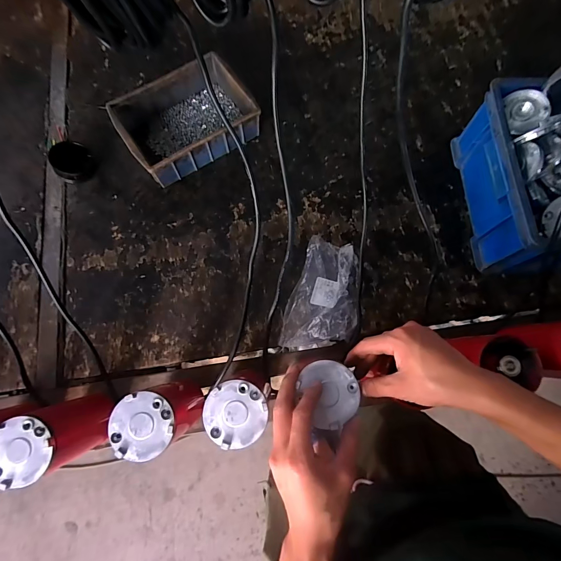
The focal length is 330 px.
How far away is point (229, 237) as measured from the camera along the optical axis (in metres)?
0.630

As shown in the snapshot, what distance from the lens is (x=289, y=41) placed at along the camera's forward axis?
77.1 centimetres

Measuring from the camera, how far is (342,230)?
633 mm

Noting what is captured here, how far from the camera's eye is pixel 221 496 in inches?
48.20

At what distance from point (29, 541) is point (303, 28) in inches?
73.34

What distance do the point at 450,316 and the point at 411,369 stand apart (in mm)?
302

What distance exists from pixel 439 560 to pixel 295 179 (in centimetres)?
59.2

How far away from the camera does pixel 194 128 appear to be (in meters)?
0.691

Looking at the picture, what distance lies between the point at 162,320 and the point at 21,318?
0.822ft

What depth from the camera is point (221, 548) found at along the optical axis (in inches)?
47.62

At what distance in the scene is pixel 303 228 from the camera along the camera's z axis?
633 millimetres

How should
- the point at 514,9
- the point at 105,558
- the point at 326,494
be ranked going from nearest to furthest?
the point at 326,494 < the point at 514,9 < the point at 105,558

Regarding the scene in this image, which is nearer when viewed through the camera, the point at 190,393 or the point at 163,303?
the point at 190,393

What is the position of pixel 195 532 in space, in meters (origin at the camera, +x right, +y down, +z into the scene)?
(-0.307, 0.909, 1.193)

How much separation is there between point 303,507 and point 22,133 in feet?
2.828

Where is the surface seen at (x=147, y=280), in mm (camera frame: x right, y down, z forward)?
(-244, 0, 605)

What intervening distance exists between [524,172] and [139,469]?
4.930ft

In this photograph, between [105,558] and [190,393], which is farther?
[105,558]

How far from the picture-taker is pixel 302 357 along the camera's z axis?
0.569m

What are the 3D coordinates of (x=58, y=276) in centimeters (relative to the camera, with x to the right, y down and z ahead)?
(-40.8, -0.8, 60.9)

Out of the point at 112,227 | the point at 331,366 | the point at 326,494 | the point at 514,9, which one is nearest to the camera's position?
the point at 326,494

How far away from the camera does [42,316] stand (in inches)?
23.31

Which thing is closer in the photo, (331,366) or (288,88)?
(331,366)
